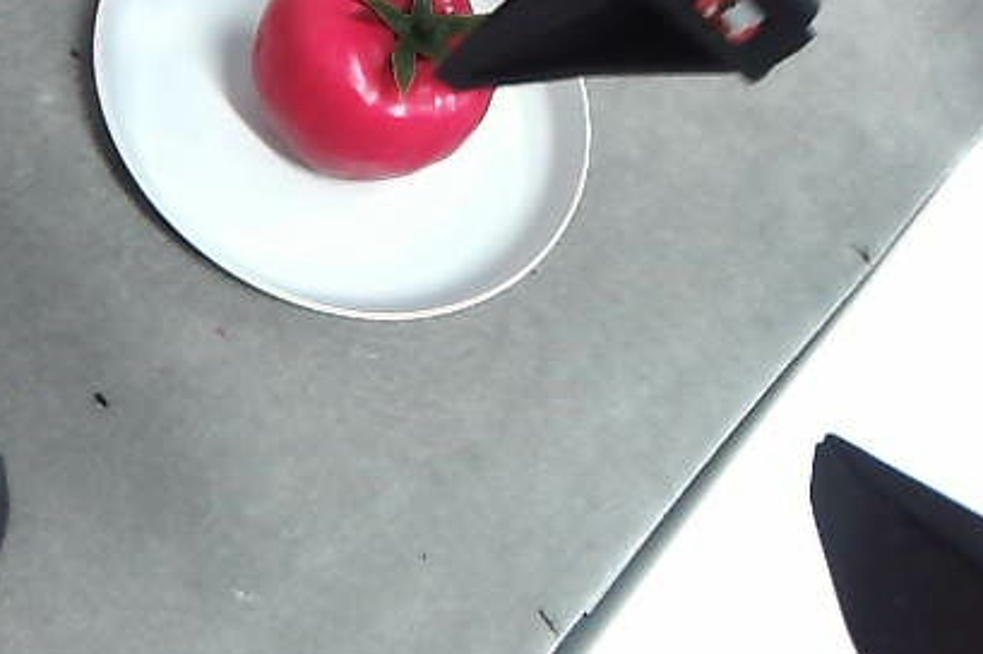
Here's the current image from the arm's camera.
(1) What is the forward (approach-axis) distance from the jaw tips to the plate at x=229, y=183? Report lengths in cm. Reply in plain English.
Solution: The gripper's remaining advance to be level with the plate at x=229, y=183 is 25.2 cm.
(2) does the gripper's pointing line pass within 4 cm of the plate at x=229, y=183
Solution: nope
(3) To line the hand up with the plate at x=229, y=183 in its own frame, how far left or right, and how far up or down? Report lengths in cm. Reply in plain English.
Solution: The in-plane displacement from the gripper axis to the plate at x=229, y=183 amounts to 6.4 cm left and 5.3 cm down.
